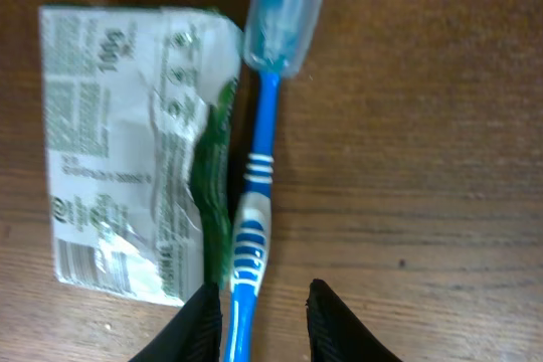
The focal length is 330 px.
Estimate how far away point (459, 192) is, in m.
0.109
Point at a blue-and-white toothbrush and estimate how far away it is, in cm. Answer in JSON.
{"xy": [281, 23], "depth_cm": 9.0}
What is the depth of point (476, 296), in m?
0.115
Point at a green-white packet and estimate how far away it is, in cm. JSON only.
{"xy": [142, 63], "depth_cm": 8.5}
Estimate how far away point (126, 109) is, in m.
0.087
